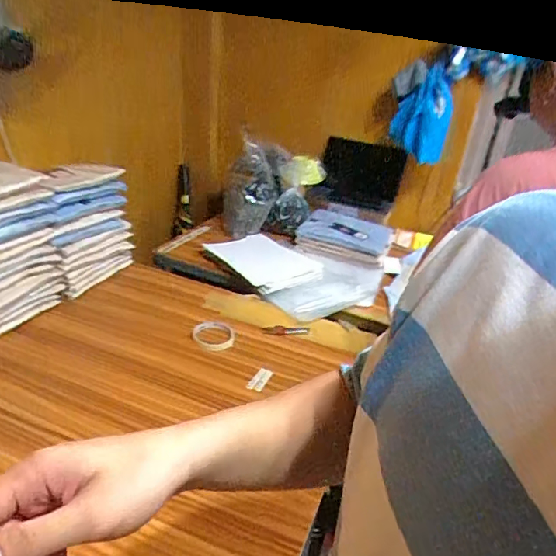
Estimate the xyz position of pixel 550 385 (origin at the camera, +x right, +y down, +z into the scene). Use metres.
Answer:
(0.118, 0.046, 0.202)

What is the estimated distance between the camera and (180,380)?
0.837 m

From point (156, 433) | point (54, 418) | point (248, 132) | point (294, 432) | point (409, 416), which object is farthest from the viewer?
point (248, 132)

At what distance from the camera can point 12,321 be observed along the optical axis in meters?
0.895

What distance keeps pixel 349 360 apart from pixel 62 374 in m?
0.537

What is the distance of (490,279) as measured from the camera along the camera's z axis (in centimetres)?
26.0

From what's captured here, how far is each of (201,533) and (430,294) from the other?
1.538ft

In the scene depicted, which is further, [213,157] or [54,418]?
[213,157]

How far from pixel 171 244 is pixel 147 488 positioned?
110.5 cm

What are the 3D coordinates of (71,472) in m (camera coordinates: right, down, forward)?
(-0.123, 0.116, 0.280)

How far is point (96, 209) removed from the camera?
3.452 ft

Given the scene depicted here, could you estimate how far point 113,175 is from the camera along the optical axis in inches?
42.79

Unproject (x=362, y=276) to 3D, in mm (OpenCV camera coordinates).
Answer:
(222, -3, 1231)

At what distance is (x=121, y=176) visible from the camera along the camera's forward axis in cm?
113.0

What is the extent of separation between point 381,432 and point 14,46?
903mm

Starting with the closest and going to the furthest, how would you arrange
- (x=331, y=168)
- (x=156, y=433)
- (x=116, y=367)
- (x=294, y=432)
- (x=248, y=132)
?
(x=156, y=433) < (x=294, y=432) < (x=116, y=367) < (x=248, y=132) < (x=331, y=168)

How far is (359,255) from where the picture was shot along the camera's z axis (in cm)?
133.9

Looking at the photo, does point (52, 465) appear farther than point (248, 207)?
No

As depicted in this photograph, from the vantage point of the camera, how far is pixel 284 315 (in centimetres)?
106.6

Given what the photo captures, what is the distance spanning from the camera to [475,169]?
59.63 inches

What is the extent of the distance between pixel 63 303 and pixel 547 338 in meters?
0.971

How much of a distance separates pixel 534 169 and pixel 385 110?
796 millimetres

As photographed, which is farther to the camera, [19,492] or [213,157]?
[213,157]
